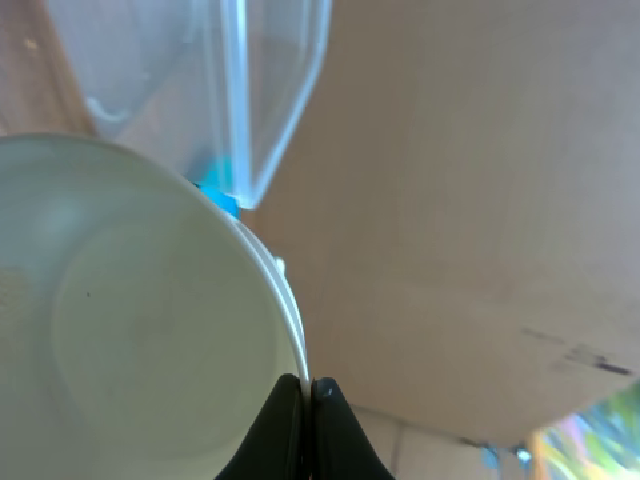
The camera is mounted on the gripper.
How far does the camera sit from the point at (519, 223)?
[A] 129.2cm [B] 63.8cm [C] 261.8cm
[B]

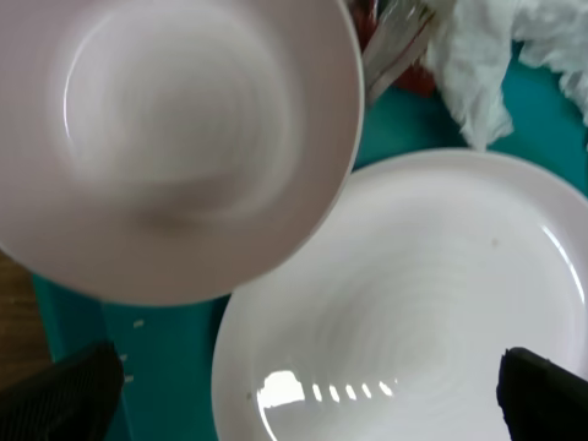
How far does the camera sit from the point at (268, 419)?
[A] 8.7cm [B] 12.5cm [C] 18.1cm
[C]

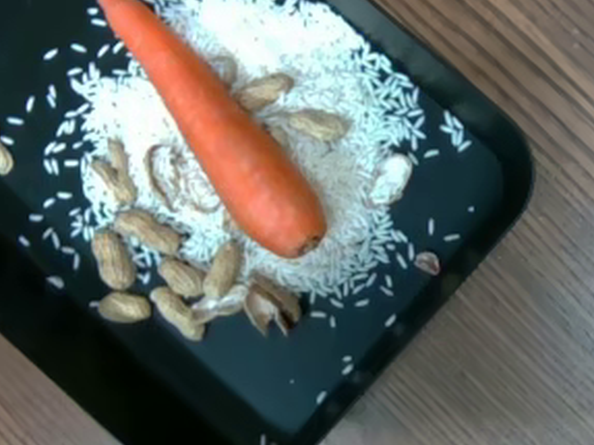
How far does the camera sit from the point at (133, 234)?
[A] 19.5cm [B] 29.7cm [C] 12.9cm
[B]

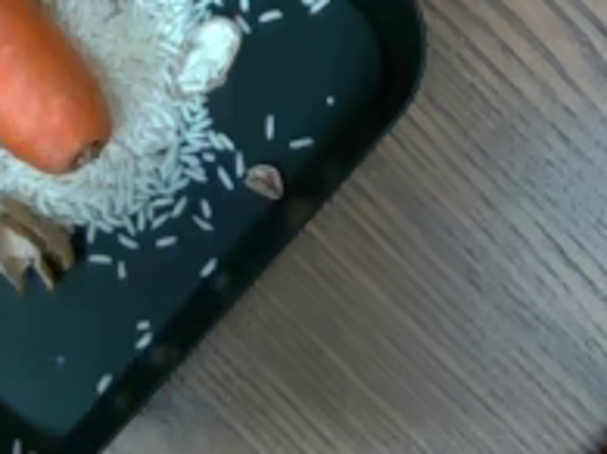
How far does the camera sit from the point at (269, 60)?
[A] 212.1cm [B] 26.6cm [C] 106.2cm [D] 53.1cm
[B]

